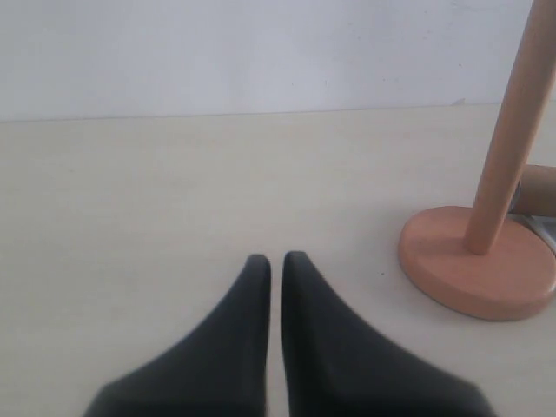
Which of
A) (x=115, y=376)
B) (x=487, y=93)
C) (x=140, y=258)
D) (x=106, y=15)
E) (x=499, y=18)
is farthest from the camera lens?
(x=487, y=93)

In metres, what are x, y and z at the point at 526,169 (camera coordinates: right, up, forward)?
(0.232, 0.018, 0.400)

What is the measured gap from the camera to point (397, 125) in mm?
627

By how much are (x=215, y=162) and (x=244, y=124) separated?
12.1cm

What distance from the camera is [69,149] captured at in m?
0.558

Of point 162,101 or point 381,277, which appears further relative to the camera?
point 162,101

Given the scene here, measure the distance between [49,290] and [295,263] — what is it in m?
0.312

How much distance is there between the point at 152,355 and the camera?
0.299 meters

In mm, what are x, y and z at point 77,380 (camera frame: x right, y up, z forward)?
(-130, -125, 283)

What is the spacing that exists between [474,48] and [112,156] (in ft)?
1.770

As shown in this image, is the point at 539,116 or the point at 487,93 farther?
the point at 487,93

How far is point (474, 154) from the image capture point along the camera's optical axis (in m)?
0.552

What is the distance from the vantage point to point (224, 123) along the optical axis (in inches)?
24.87

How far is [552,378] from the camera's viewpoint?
0.284 meters

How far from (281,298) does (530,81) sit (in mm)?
242

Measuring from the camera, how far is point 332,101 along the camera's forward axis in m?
0.668

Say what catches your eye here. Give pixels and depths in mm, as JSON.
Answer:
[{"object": "holder", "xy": [503, 173], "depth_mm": 316}, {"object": "tray", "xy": [542, 228], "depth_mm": 406}]

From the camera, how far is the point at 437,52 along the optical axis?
25.26 inches
